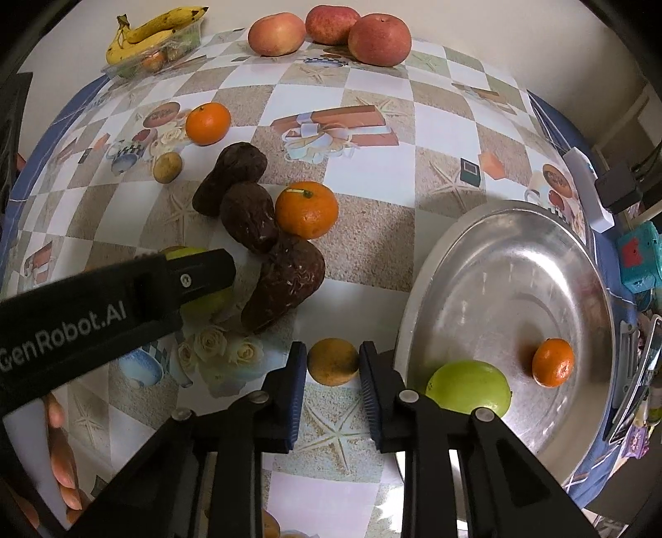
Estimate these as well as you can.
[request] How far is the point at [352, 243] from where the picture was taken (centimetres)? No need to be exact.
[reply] 16 centimetres
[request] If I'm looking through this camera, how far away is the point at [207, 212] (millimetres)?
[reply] 147 millimetres
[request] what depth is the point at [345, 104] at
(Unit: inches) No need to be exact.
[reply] 7 inches
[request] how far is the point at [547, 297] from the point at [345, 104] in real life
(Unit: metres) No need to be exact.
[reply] 0.24 metres
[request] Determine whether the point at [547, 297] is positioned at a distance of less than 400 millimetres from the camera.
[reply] yes
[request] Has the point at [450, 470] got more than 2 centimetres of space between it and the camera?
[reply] yes
